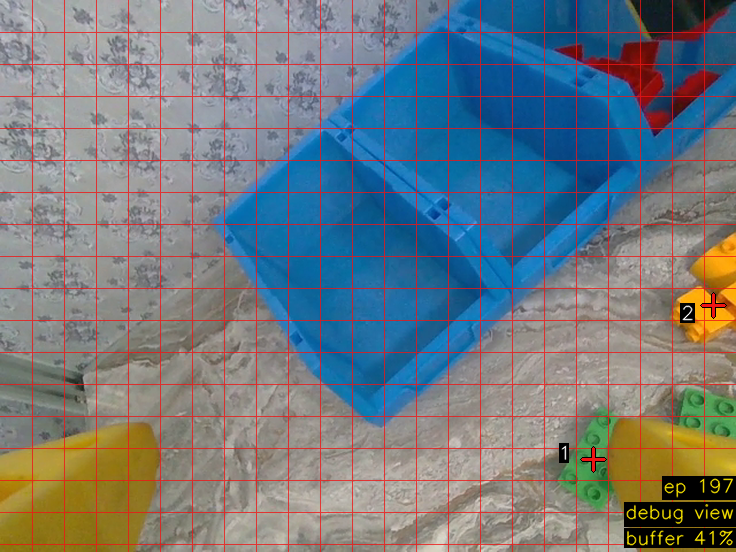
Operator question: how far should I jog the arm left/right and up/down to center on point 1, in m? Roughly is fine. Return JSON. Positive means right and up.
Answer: {"right_m": 0.15, "up_m": -0.18}
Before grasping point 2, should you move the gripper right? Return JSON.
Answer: {"answer": true}
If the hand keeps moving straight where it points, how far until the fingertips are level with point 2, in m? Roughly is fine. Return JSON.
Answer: {"answer_m": 0.21}
